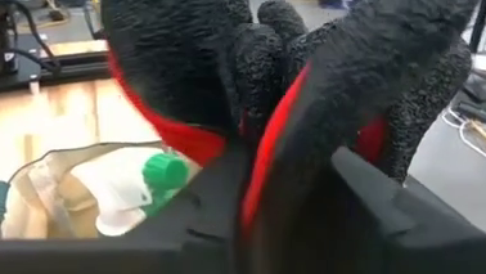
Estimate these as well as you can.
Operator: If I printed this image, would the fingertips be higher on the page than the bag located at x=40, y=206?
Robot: yes
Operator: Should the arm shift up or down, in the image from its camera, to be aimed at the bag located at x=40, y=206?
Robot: down
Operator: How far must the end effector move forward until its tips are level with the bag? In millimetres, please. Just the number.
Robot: 89
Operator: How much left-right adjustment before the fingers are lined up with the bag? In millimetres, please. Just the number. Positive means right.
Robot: -119
